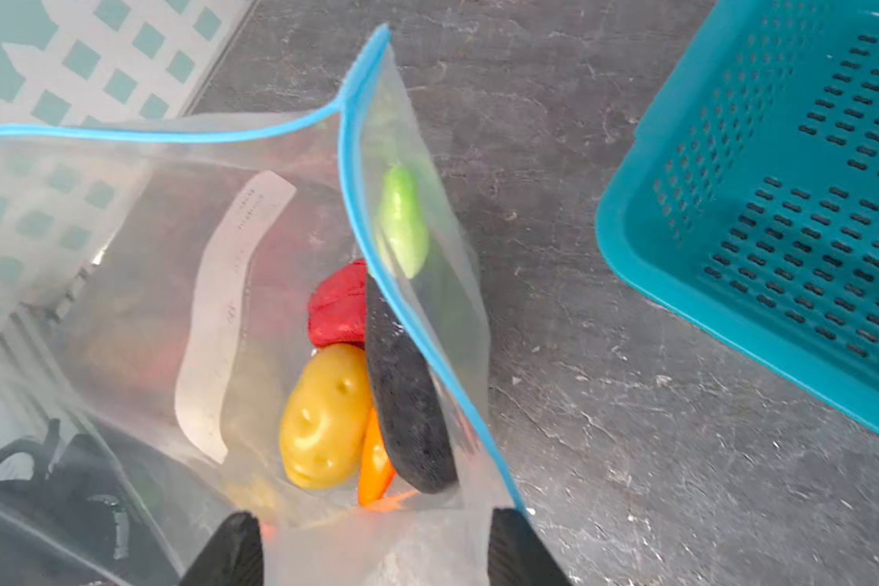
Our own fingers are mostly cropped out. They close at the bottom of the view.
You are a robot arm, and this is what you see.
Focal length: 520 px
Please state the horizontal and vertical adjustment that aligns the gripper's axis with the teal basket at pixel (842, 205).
27.3 cm to the right, 2.6 cm down.
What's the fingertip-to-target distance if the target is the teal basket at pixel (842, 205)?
34.9 cm.
